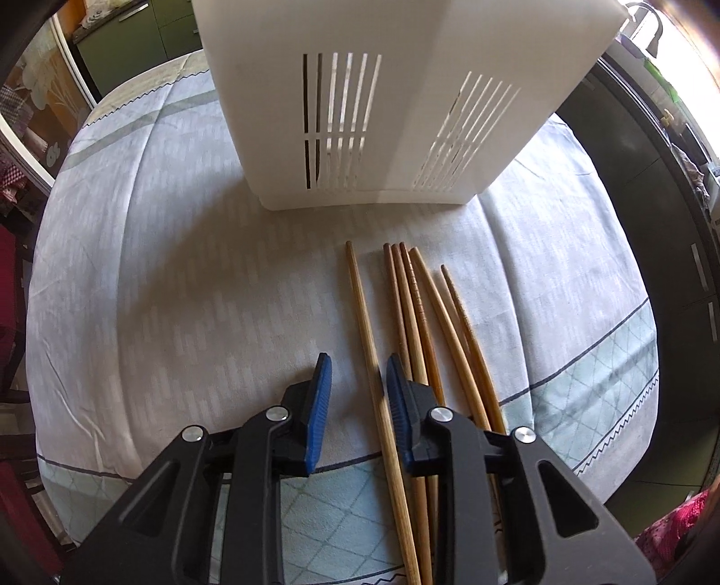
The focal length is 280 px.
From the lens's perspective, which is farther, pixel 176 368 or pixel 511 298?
pixel 511 298

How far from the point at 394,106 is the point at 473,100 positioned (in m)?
0.03

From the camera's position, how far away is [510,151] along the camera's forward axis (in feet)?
0.35

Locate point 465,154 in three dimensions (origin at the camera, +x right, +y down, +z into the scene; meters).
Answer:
(0.050, -0.065, 0.109)

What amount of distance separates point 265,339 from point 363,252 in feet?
0.22

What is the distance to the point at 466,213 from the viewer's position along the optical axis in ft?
0.53

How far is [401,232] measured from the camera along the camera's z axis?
0.495 feet

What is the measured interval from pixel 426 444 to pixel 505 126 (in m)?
0.12

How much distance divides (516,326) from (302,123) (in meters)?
0.15

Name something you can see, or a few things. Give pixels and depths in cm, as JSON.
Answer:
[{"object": "white slotted utensil holder", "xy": [387, 104], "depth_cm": 7.9}]

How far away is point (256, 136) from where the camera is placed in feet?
0.29

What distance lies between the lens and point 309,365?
0.13 metres

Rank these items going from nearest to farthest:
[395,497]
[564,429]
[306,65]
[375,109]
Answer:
[306,65], [375,109], [395,497], [564,429]

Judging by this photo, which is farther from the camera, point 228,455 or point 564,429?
point 564,429

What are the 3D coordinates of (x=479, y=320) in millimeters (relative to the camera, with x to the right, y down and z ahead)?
(68, 14, 143)

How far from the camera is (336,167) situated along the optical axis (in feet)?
0.38

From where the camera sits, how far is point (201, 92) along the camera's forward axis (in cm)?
17.0

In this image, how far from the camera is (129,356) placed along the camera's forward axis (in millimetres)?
114
